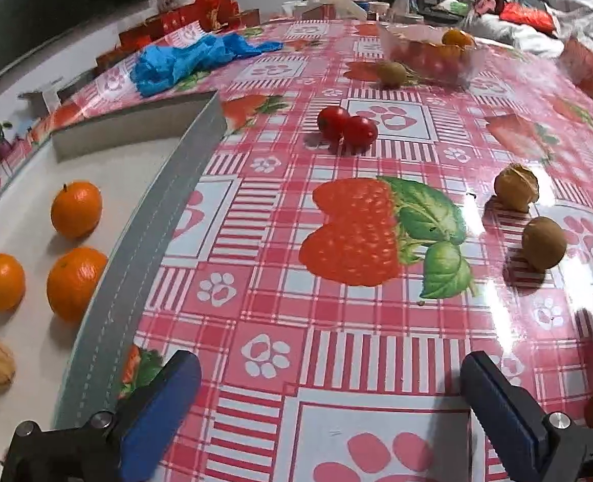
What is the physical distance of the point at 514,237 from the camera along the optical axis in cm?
14.2

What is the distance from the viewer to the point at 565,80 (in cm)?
34.3

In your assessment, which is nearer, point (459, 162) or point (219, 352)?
point (219, 352)

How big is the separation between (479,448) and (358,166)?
0.547ft

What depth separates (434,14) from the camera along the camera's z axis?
2.008 feet

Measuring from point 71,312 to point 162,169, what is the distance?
0.085 meters

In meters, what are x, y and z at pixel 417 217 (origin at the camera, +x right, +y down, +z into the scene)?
(0.063, -0.013, 0.157)

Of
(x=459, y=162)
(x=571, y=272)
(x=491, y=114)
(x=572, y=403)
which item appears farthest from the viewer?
(x=491, y=114)

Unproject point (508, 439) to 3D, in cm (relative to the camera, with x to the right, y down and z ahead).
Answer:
(5.6, 5.3, 5.8)

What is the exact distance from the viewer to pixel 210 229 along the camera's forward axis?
168 mm

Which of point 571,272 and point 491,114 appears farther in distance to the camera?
point 491,114

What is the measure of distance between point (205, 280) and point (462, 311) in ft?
0.388

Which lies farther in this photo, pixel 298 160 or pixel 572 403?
pixel 298 160

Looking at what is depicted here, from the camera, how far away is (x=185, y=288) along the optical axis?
14.4 centimetres

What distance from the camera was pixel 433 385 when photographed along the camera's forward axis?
0.101 m

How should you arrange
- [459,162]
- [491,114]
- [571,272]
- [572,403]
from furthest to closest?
[491,114]
[459,162]
[571,272]
[572,403]

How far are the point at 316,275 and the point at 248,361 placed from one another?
0.160 feet

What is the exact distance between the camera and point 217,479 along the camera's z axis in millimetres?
87

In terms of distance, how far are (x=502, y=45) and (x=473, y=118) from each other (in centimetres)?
43.9

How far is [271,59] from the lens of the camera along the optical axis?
1.216 ft

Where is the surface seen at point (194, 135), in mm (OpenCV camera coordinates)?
(-65, -67, 186)

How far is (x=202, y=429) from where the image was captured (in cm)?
10.1

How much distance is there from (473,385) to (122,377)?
14.2 cm
